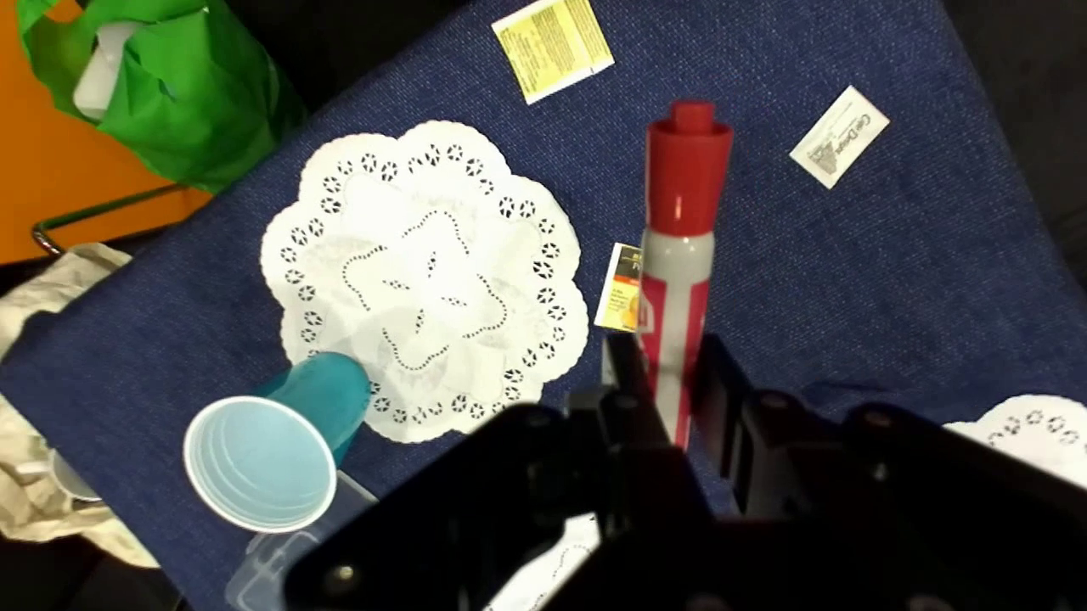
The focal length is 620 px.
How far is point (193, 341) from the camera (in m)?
0.489
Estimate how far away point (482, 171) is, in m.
0.437
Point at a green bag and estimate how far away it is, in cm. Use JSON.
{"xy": [205, 109], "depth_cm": 91.9}
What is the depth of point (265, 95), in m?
1.008
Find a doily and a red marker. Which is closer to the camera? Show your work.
Doily: at (420, 251), depth: about 45.6 cm
Red marker: at (689, 141), depth: about 12.9 cm
Comparison: 12.9 < 45.6
Closer: red marker
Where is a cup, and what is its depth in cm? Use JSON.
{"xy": [269, 438], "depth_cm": 40.9}
